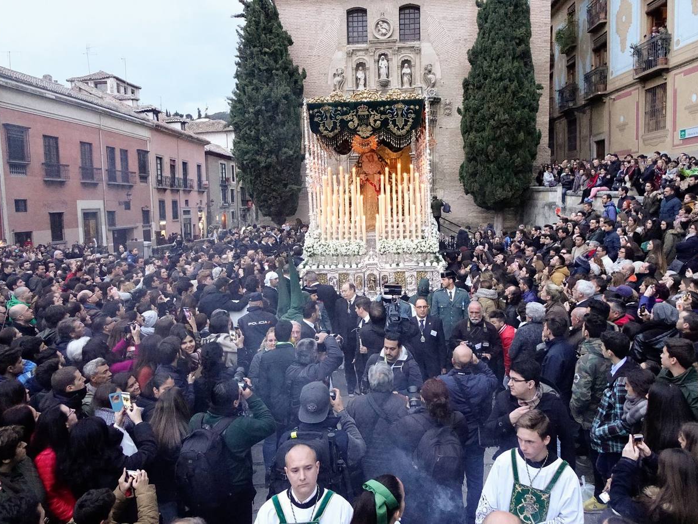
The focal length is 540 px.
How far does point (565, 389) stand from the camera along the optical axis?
171 inches

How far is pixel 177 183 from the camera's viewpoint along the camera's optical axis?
98.1 ft

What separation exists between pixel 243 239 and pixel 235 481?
13.3 m

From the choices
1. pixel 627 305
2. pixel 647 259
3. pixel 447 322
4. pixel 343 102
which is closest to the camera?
pixel 627 305

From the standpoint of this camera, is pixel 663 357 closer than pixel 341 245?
Yes

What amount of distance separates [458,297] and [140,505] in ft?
14.5

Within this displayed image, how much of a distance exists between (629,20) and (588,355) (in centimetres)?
1784

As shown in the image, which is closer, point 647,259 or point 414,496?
point 414,496

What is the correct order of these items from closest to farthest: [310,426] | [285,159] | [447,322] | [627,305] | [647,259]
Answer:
[310,426] → [627,305] → [447,322] → [647,259] → [285,159]

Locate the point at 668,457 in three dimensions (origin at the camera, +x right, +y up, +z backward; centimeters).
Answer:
(135, -83, -227)

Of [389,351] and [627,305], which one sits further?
[627,305]

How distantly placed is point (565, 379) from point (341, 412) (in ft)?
6.67

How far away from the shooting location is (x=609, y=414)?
3.50 m

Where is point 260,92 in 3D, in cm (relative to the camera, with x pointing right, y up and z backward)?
(-312, 596, -1916)

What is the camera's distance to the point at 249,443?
324cm

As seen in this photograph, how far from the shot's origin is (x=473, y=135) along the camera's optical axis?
723 inches

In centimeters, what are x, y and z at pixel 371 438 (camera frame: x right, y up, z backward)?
(14, -110, -338)

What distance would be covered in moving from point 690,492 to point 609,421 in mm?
1315

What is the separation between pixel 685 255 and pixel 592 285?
2.69 meters

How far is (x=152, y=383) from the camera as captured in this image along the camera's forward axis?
12.7ft

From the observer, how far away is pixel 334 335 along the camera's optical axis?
5.67 metres

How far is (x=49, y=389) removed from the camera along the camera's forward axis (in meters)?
3.89

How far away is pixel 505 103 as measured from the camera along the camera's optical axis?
17.7 meters
